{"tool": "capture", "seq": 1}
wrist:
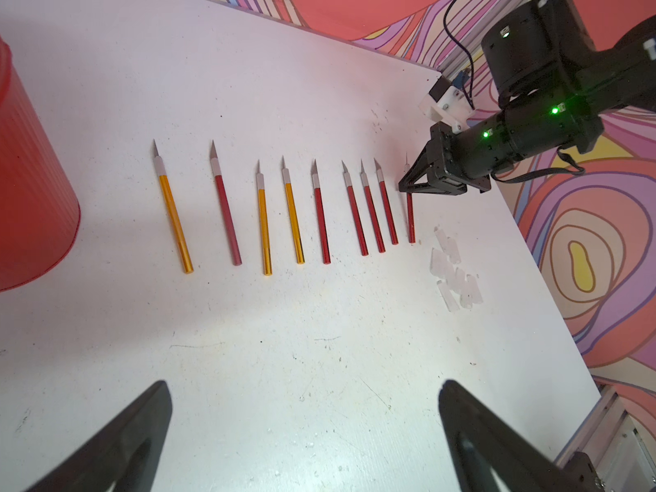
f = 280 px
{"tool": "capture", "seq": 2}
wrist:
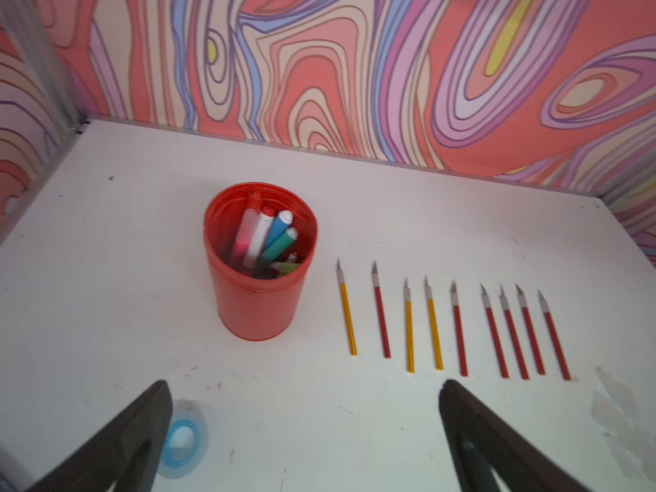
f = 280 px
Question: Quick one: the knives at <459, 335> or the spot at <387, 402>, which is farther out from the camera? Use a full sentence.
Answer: Between the spot at <387, 402> and the knives at <459, 335>, the greater distance from the camera belongs to the knives at <459, 335>.

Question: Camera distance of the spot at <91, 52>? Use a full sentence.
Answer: The spot at <91, 52> has a depth from the camera of 41.8 cm.

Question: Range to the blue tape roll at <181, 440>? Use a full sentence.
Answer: The blue tape roll at <181, 440> is at a depth of 26.1 cm.

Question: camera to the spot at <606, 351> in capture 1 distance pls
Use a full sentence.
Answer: From where the picture was taken, the spot at <606, 351> in capture 1 is about 57.2 cm away.

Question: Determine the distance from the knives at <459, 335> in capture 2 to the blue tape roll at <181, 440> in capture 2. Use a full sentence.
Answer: Measured in 3D, the distance from the knives at <459, 335> in capture 2 to the blue tape roll at <181, 440> in capture 2 is 36.4 cm.

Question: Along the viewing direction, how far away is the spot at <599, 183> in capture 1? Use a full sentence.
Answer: Looking through the camera, the spot at <599, 183> in capture 1 is about 54.9 cm away.

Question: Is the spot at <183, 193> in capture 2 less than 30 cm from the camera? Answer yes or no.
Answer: no

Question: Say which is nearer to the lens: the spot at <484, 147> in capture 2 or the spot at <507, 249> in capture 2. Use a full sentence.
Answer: Depth-wise, of the spot at <484, 147> in capture 2 and the spot at <507, 249> in capture 2, the nearer is the spot at <507, 249> in capture 2.

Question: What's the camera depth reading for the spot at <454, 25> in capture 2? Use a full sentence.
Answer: Relative to the camera, the spot at <454, 25> in capture 2 sits at a depth of 45.6 cm.

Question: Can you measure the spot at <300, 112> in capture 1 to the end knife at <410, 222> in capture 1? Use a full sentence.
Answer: The distance of the spot at <300, 112> in capture 1 from the end knife at <410, 222> in capture 1 is about 22.1 cm.

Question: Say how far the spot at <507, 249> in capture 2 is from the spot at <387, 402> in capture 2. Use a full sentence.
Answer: The direct distance between the spot at <507, 249> in capture 2 and the spot at <387, 402> in capture 2 works out to 36.5 cm.

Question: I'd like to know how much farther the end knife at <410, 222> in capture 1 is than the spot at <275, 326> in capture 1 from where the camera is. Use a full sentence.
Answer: Relative to the camera, the end knife at <410, 222> in capture 1 is deeper than the spot at <275, 326> in capture 1 by 16.1 cm.

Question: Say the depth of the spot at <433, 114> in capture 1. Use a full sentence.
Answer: The depth of the spot at <433, 114> in capture 1 is 41.2 cm.

